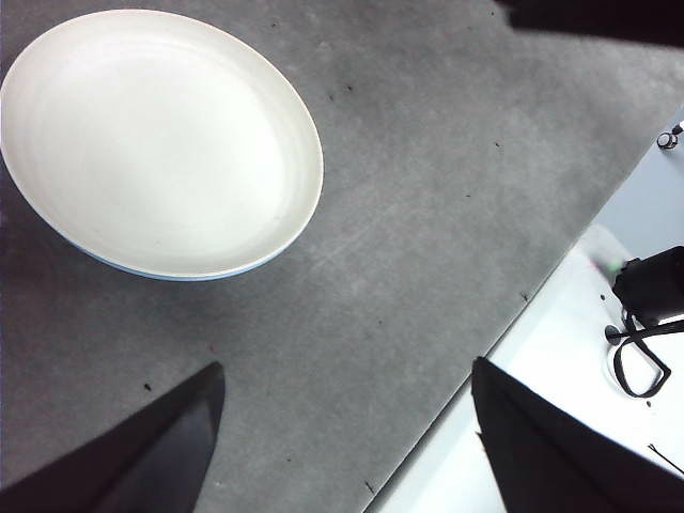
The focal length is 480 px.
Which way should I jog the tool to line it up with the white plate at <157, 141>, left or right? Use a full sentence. To line up with the white plate at <157, 141>, the gripper must shift left.
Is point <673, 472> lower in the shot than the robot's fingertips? Yes.
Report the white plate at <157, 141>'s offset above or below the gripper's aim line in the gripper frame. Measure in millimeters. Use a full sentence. The vertical component of the white plate at <157, 141>'s offset from the gripper axis, in the wrist image, is 27 millimetres up.
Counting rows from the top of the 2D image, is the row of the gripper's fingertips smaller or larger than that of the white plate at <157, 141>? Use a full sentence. The row number is larger for the gripper's fingertips.
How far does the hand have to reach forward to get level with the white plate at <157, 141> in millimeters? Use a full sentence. Projected onto the approach axis, the distance from the fingertips to the white plate at <157, 141> comes to 243 millimetres.
